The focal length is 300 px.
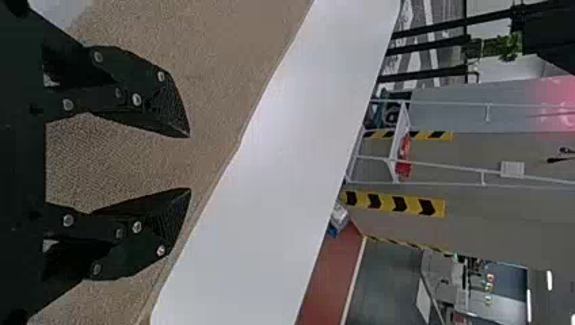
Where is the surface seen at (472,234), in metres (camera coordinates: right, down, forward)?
(1.301, 0.532, 2.104)

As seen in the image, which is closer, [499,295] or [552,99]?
[552,99]

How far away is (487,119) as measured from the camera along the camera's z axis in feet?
7.058

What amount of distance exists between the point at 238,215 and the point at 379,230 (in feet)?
8.397

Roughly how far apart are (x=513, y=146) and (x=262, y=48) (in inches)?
89.55

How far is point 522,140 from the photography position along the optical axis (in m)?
2.003

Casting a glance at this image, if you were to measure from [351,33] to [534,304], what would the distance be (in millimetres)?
12870

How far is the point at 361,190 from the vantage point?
2343 mm

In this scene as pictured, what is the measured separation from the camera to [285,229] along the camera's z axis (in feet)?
1.346

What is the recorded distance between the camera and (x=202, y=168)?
28.8 centimetres

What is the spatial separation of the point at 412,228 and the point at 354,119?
6.820 feet

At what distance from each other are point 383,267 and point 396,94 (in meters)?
2.209

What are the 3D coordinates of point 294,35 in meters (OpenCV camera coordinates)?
(0.004, -0.168, 0.392)

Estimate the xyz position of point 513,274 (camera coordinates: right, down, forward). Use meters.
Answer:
(8.069, 4.127, 10.631)

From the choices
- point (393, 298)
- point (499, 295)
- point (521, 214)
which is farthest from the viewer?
point (499, 295)

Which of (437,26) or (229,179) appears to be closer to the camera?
(229,179)

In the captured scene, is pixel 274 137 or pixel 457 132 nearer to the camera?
pixel 274 137

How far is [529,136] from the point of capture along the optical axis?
1.997m

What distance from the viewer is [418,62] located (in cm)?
472.3

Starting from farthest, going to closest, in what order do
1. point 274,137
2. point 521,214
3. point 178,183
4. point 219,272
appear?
1. point 521,214
2. point 274,137
3. point 219,272
4. point 178,183

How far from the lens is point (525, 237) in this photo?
1.878 metres

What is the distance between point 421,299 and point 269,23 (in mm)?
7209

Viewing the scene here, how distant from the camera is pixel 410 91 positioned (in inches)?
107.29
